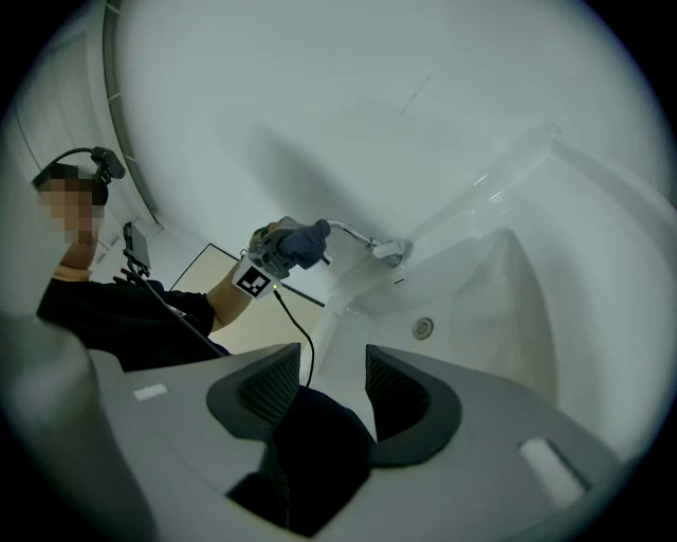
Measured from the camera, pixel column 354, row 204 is 45.2 cm away.
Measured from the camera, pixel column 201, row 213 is 79.9 cm away.
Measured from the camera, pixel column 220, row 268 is 111.1 cm away.
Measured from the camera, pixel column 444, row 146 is 24.7 cm away.
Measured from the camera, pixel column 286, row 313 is 109.3 cm away.
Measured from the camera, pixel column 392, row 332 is 50.7 cm away.
